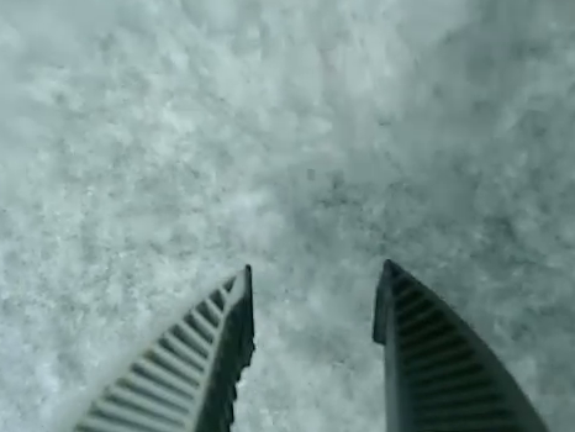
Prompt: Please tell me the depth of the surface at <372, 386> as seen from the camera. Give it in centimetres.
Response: About 14.3 cm

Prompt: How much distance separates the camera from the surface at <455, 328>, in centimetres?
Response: About 10.5 cm

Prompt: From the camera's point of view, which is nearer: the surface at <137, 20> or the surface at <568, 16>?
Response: The surface at <568, 16>

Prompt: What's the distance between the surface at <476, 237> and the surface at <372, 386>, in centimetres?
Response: About 4.7 cm

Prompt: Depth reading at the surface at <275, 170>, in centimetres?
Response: About 14.9 cm

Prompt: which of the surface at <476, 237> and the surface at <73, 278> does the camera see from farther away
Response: The surface at <73, 278>

